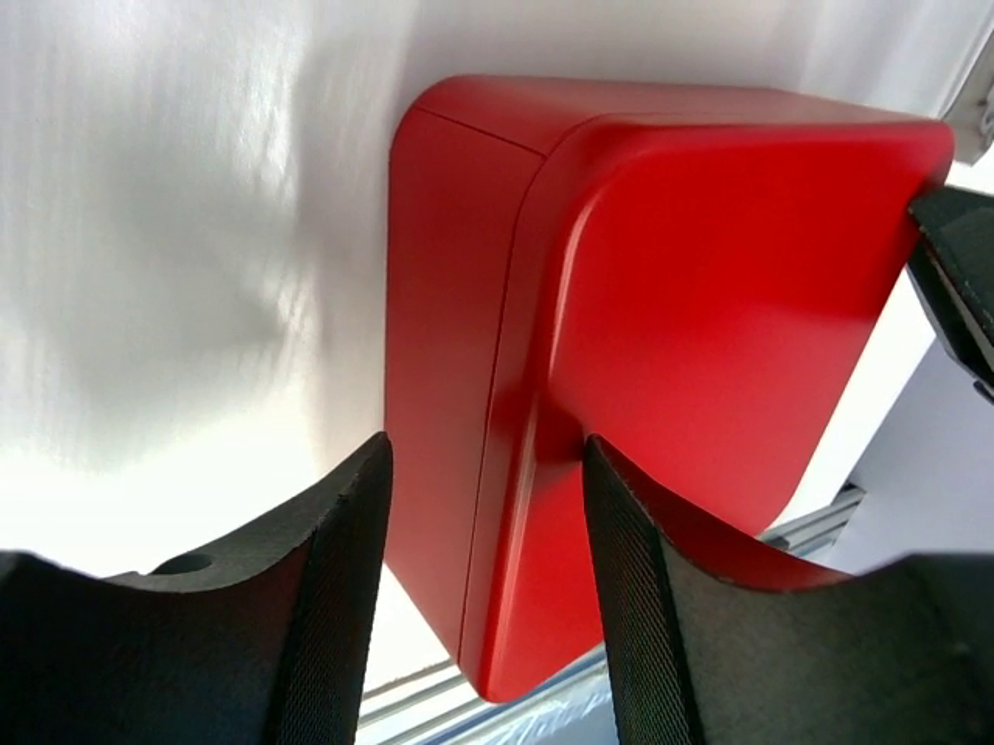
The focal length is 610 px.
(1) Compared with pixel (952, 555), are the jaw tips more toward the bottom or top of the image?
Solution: top
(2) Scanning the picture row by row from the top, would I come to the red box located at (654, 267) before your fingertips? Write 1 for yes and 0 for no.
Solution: 1
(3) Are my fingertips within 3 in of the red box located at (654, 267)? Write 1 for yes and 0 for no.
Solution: 1
